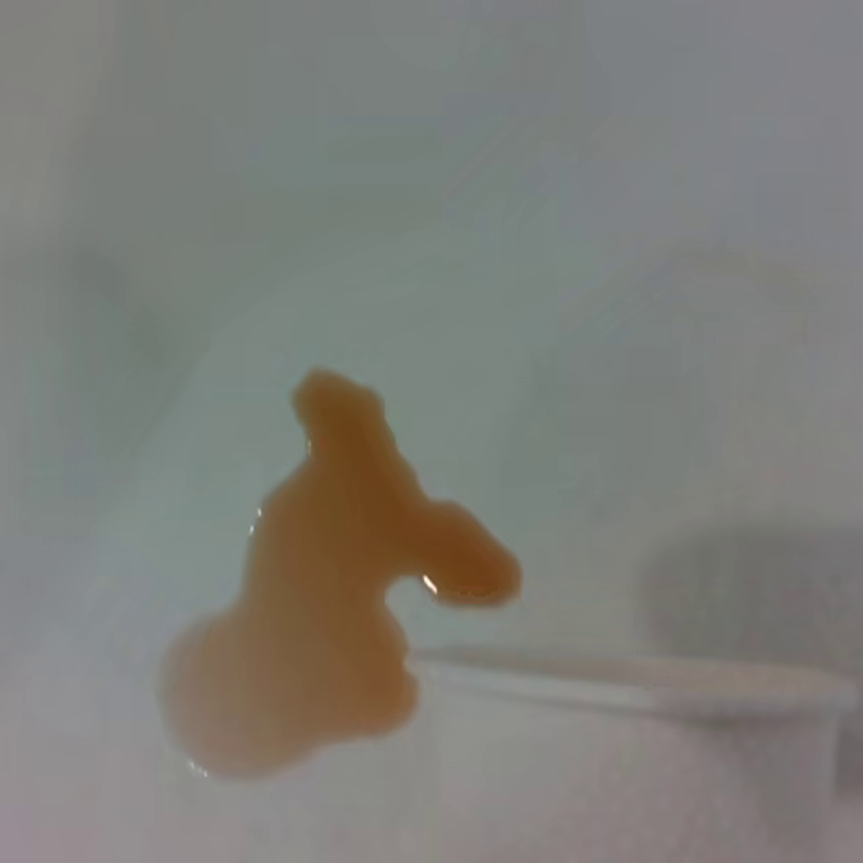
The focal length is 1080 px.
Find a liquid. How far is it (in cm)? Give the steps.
Pixel: (293, 673)
Endpoints: (270, 771), (414, 473)
Size in the image = sqrt((414 - 270)^2 + (771 - 473)^2) = 331 px
Physical size ≈ 6.9 cm
Depth = focal length * physical size / size in the image = 1080 * 6.9 / 331 = 22.5 cm
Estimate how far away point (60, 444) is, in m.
0.241
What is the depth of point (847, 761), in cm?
21.9
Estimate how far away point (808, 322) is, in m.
0.241
